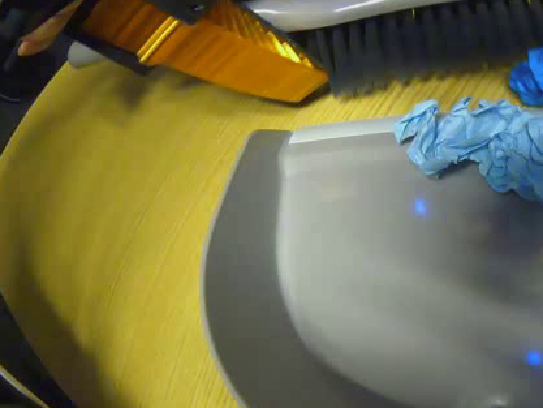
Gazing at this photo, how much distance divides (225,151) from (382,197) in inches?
6.77

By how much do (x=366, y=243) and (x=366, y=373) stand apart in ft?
0.200

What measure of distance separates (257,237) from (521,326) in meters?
0.117

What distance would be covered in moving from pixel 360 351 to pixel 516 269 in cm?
7.3

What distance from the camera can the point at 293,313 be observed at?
17.3 cm

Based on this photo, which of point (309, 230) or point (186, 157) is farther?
point (186, 157)

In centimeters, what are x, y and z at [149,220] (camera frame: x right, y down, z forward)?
(-10.6, 1.1, 34.2)

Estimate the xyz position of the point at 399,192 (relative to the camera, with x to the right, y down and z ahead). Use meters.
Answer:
(0.055, -0.006, 0.174)

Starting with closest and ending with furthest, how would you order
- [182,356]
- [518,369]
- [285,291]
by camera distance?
[518,369]
[285,291]
[182,356]

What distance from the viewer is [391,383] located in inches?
5.55

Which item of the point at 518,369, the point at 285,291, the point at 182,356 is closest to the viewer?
the point at 518,369

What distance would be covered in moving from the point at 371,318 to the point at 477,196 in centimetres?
7.2

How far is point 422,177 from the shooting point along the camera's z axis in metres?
0.170

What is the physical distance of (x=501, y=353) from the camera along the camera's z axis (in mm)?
125

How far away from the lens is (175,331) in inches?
11.06

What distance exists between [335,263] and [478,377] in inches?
3.13

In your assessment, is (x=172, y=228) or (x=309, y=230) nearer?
(x=309, y=230)

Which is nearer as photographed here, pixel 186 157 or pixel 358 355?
pixel 358 355

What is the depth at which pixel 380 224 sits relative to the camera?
17.2cm

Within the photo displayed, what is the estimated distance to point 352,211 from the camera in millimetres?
181

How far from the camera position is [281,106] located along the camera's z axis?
1.017 feet

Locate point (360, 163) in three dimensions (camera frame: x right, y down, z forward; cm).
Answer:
(4.0, -2.1, 18.9)

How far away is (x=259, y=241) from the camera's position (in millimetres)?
183
